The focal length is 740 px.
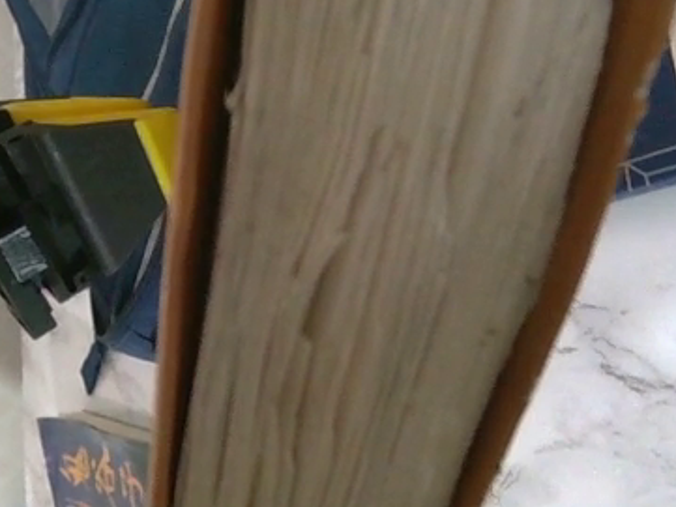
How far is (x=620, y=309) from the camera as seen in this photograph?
248mm

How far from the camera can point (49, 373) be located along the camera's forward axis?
65.6cm

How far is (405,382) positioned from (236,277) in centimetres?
1.3

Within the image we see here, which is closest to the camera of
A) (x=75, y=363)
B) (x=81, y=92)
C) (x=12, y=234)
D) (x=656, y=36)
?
(x=656, y=36)

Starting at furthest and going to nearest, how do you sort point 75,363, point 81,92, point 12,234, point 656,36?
point 75,363 > point 81,92 > point 12,234 > point 656,36

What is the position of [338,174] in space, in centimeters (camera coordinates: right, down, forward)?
(0.0, -0.5, 4.7)

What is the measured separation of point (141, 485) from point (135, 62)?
0.900ft

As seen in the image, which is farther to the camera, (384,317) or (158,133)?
(158,133)

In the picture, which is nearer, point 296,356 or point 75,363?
point 296,356

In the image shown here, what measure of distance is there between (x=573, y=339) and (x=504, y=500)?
68 millimetres

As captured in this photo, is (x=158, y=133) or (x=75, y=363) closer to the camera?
(x=158, y=133)

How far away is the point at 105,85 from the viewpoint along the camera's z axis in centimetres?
40.8

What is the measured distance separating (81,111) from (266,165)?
0.265 metres

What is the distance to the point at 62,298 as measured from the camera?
0.269m

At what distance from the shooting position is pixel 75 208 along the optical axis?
0.838 feet

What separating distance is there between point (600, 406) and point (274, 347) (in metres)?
0.227

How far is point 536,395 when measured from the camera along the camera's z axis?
27.1 cm

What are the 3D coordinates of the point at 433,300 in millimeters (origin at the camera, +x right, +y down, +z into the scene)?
(6, 3, 48)

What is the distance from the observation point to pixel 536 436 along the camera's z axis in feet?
0.886

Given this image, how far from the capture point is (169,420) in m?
0.051

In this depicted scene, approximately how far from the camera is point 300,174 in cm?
4.7

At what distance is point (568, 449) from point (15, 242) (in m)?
0.202

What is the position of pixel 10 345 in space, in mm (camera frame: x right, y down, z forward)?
(-365, 102, 782)
